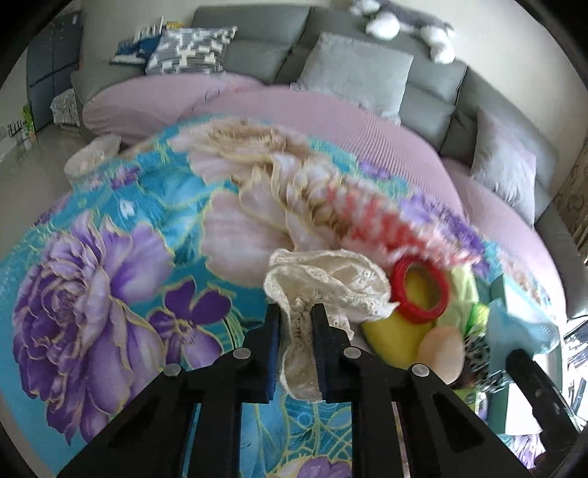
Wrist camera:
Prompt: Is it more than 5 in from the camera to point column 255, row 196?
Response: Yes.

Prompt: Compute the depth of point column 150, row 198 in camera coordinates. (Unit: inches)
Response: 7.8 in.

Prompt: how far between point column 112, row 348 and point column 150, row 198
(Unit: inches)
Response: 6.0 in.

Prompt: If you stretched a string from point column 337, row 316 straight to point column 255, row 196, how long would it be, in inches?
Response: 6.4 in.

